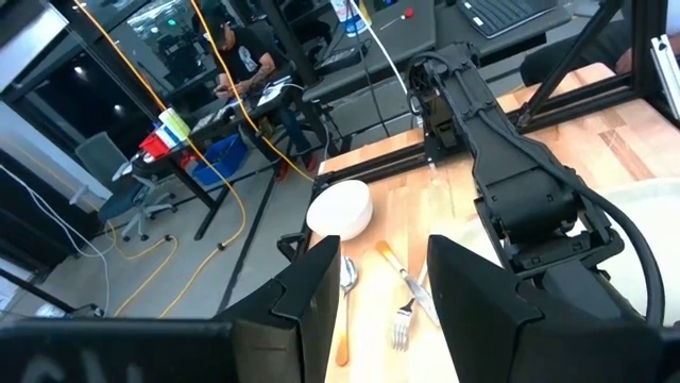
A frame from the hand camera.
* **the surface at (409, 252) observed depth:** 65 centimetres
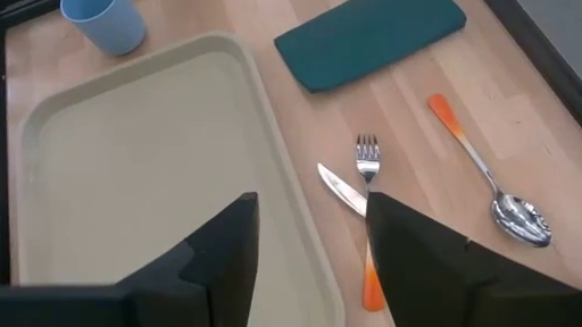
* **the surface at (516, 194) observed depth:** 41 centimetres
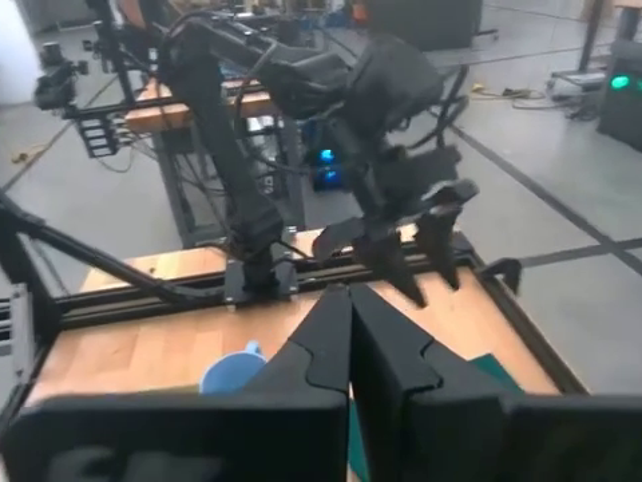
* **the surface at (448, 201) observed depth:** 44 centimetres
